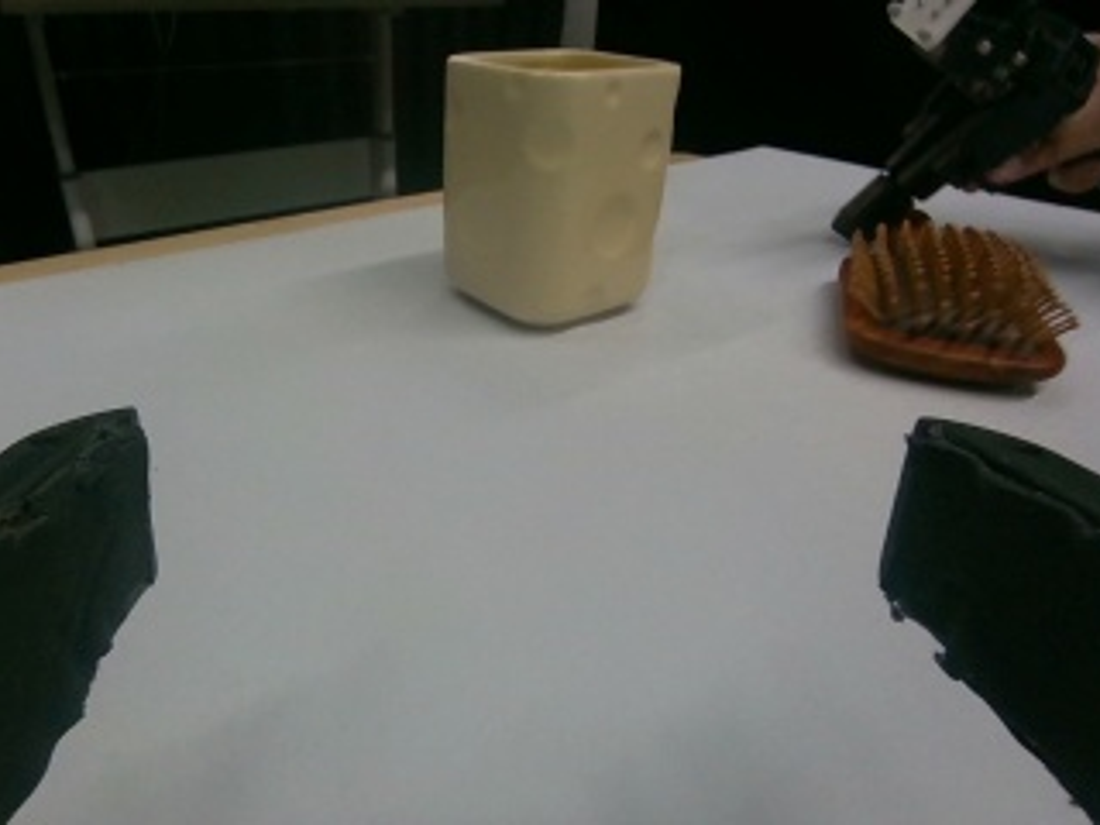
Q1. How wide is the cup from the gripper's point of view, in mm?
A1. 99 millimetres

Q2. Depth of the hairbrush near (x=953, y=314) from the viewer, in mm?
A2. 301 millimetres

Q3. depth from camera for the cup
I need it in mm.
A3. 293 millimetres

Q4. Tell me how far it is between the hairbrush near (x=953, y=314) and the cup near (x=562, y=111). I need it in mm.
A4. 179 millimetres

